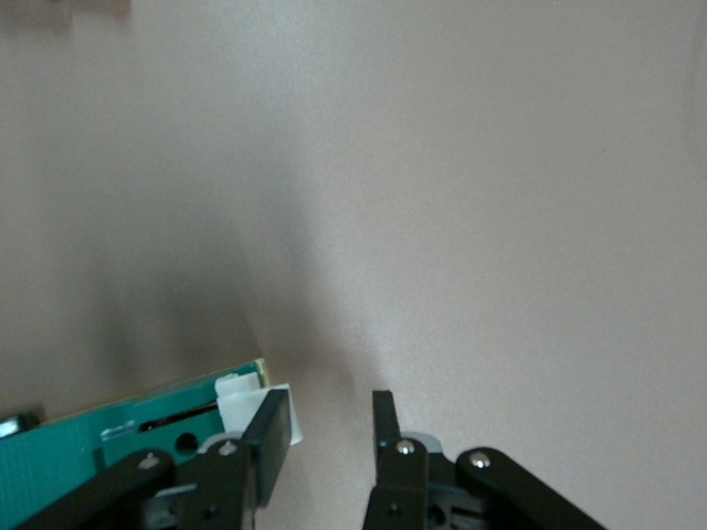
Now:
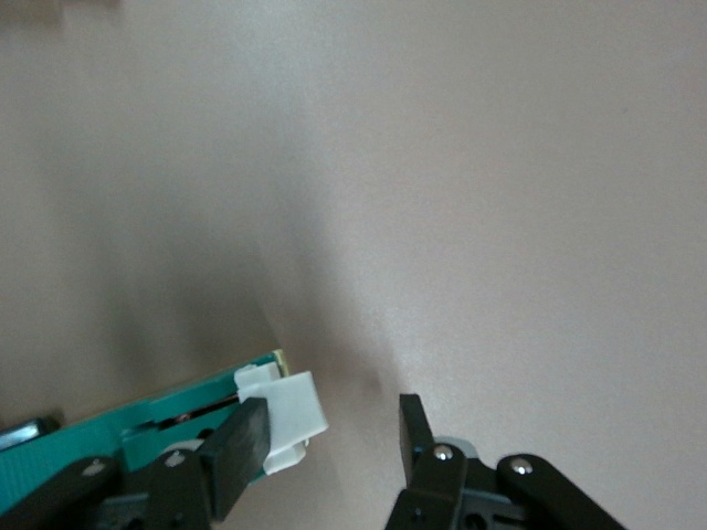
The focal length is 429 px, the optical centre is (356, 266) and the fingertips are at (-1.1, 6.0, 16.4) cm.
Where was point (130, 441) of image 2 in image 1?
[110, 440]
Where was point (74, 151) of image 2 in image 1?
[74, 154]
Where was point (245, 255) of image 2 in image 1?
[234, 265]
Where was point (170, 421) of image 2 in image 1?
[151, 423]
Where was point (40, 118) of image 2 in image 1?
[42, 120]
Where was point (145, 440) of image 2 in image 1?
[124, 440]
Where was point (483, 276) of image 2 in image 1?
[461, 299]
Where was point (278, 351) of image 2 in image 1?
[260, 360]
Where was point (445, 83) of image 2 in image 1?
[436, 112]
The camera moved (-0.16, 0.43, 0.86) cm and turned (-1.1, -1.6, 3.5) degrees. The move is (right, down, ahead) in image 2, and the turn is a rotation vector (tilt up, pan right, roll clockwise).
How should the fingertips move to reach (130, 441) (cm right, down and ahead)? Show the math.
Match in image 1: (110, 440)
Lens distortion: small
Corrected for the turn = (110, 440) rotated by (1.1, 1.6, -3.5) degrees = (138, 442)
Shift in x = 138 - 130 = 8 px, too small to triangulate
Depth: about 16.6 cm
Right of the camera = (x - centre x) * depth / focal length = (130 - 356) * 16.6 / 429 = -8.7 cm
Down from the camera = (y - centre y) * depth / focal length = (441 - 266) * 16.6 / 429 = 6.8 cm
From the fingertips = (right, down, depth) - fingertips = (-8.7, 6.8, 16.6) - (-1.1, 6.0, 16.4) = (-7.6, 0.8, 0.2) cm
Would the fingertips close on that exact spot? no
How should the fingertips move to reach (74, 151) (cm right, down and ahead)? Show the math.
Match in image 1: (74, 154)
Lens distortion: small
Corrected for the turn = (74, 154) rotated by (1.1, 1.6, -3.5) degrees = (83, 164)
Shift in y = 164 - 151 = 13 px
Pixels from centre = 164 - 266 = -102 px
Depth = (focal length * move down - pixels from centre * move ahead) / shift = (429 * 0.43 - (-102) * 0.86) / 13 = (184.47 - (-87.72)) / 13 = 272.19 / 13 = 20.9 cm
Right of the camera: about -13.9 cm
Down from the camera: about -5.7 cm
From the fingertips = (right, down, depth) - fingertips = (-13.9, -5.7, 20.9) - (-1.1, 6.0, 16.4) = (-12.8, -11.7, 4.5) cm
Would the fingertips close on that exact spot? no
